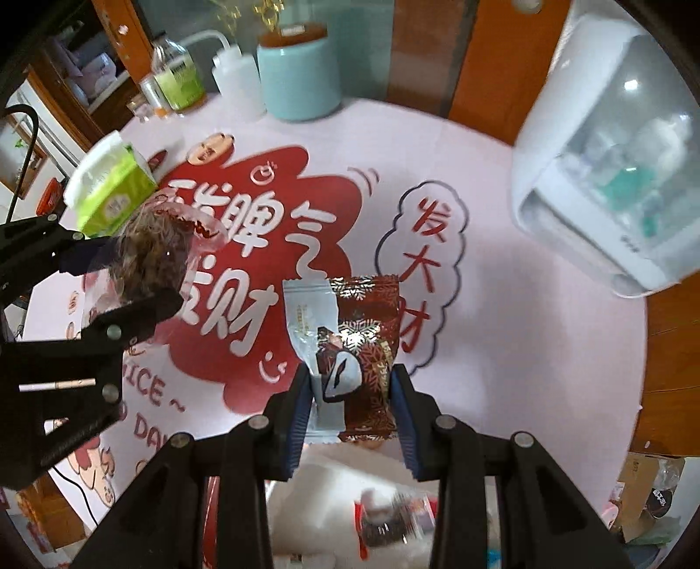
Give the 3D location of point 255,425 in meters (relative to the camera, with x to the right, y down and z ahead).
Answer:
(-0.030, 0.039, 0.074)

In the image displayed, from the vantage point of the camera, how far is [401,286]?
0.25 metres

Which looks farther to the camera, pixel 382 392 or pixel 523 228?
pixel 523 228

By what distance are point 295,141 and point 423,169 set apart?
17.3cm

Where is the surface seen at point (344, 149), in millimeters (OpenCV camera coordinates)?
(-9, -193, 301)

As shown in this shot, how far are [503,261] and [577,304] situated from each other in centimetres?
12.2

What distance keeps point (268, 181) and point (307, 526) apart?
15.06 inches

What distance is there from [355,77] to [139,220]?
43.1 cm

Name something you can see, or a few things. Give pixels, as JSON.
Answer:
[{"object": "clear packet", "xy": [153, 254]}]

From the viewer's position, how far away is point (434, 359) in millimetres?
234

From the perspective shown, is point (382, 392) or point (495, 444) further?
point (382, 392)

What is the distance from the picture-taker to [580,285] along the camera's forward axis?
248 millimetres

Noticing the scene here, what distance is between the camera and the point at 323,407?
0.359 feet

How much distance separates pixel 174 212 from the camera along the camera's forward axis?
0.12 m

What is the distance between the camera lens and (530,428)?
211 millimetres

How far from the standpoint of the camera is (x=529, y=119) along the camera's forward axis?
7.29 inches

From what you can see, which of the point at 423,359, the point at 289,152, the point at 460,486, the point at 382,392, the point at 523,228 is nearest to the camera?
the point at 460,486

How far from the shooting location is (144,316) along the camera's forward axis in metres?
0.10
